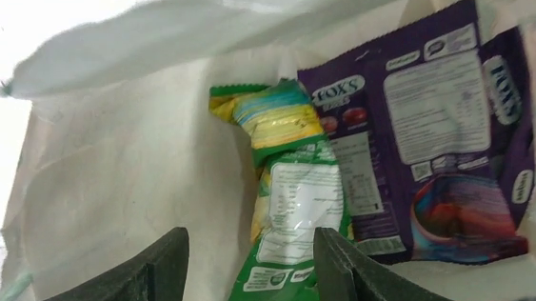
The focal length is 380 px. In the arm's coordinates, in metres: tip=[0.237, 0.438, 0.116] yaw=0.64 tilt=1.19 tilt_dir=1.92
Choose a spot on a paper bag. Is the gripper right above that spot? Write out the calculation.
Paper bag: pixel (106, 177)
Where the gripper would land: (158, 246)
Gap right in the picture ≈ -0.034 m
Gap up in the picture ≈ 0.036 m
Picture right, in the arm's axes = (cos(yaw), sin(yaw)) = (cos(0.64), sin(0.64)) = (0.802, 0.597)
Picture up, in the arm's axes = (-sin(yaw), cos(yaw)) = (-0.597, 0.802)
Move = gap right * picture right + gap up * picture up = -0.034 * (0.802, 0.597) + 0.036 * (-0.597, 0.802) = (-0.049, 0.009) m
Goal = tip + move = (0.237, 0.438) + (-0.049, 0.009) = (0.188, 0.447) m
Distance to move = sqrt((-0.049)^2 + 0.009^2) = 0.050 m
Lined up (within 0.02 m)? 0.050 >= 0.02, so no
